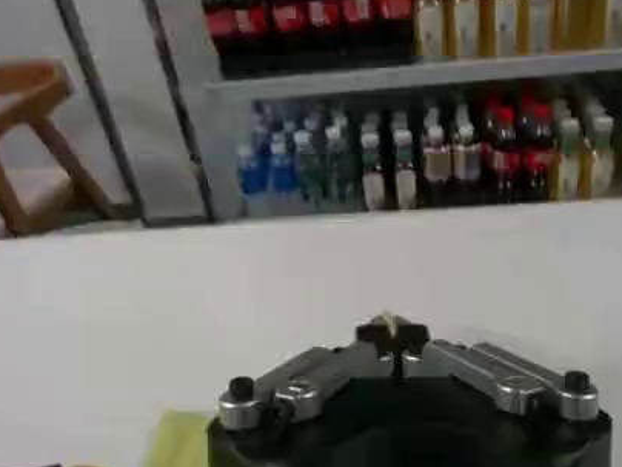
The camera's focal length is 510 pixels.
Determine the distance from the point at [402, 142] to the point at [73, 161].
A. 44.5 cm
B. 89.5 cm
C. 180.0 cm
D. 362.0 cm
B
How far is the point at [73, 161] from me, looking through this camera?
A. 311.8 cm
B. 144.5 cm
B
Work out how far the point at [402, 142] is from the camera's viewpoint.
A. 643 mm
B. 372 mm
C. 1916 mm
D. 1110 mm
D
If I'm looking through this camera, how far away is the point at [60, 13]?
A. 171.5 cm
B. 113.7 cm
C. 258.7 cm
A
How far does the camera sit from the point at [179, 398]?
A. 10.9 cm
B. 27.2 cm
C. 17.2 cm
B
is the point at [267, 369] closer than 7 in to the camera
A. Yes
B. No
B
